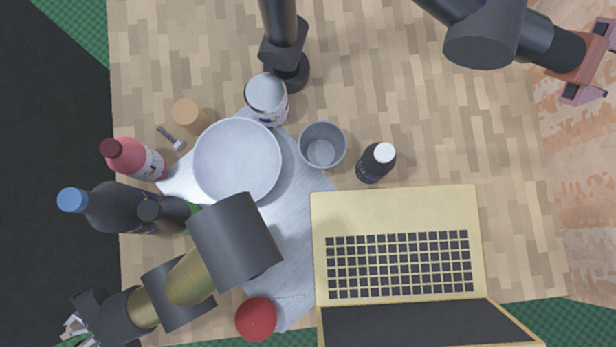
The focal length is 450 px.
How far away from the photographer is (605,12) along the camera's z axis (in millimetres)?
656

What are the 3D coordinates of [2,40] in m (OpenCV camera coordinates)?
(-0.656, -0.286, 0.959)

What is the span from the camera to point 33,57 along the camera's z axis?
106.9cm

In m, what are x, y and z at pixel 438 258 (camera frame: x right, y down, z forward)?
(0.239, 0.155, 0.816)

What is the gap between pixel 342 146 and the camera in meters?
0.799

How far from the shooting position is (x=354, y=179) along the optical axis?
2.791 ft

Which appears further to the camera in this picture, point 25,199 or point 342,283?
point 25,199

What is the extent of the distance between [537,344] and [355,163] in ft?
1.365

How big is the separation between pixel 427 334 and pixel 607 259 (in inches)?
12.77

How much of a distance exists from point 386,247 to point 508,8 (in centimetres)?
50.0

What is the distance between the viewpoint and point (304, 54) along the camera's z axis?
33.60 inches

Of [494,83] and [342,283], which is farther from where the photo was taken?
[494,83]

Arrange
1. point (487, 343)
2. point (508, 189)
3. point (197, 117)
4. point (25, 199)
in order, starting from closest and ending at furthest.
point (487, 343), point (197, 117), point (508, 189), point (25, 199)

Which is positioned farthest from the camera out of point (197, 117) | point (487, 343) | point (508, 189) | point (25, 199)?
point (25, 199)

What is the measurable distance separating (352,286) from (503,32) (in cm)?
52.9

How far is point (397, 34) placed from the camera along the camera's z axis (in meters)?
0.895

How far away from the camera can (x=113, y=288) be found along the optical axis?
4.446 ft

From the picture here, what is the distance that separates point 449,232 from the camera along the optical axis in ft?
2.700

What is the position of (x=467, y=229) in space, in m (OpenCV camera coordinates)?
(0.294, 0.103, 0.824)

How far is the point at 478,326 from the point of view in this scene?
26.90 inches

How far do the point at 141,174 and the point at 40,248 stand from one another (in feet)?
1.423

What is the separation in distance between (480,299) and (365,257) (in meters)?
0.215
